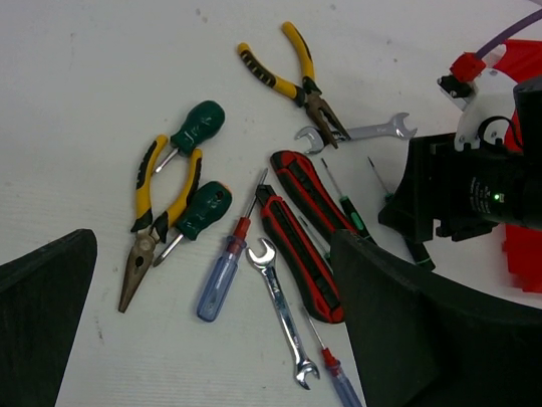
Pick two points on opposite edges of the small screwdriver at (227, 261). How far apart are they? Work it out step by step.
Real span: about 16.1 cm
Edges: (203, 320), (266, 169)
Span in the image = sqrt((266 - 203)^2 + (320 - 169)^2) = 164 px
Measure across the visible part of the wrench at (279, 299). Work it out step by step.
Real span: about 11.9 cm
Edges: (263, 256), (308, 372)
Span in the image = sqrt((308 - 263)^2 + (372 - 256)^2) = 124 px
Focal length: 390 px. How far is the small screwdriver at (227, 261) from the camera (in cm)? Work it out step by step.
Depth = focal length * real span / span in the image = 390 * 16.1 / 164 = 38.3 cm
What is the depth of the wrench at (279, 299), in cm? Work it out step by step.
Depth = focal length * real span / span in the image = 390 * 11.9 / 124 = 37.4 cm
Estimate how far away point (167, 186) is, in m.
0.374
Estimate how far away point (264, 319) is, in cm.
37.5
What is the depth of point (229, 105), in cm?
41.5
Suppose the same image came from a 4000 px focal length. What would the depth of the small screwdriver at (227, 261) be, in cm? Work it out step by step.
Depth = focal length * real span / span in the image = 4000 * 16.1 / 164 = 392.7 cm
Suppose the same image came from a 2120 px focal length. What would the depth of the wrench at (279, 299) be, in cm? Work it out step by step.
Depth = focal length * real span / span in the image = 2120 * 11.9 / 124 = 203.5 cm
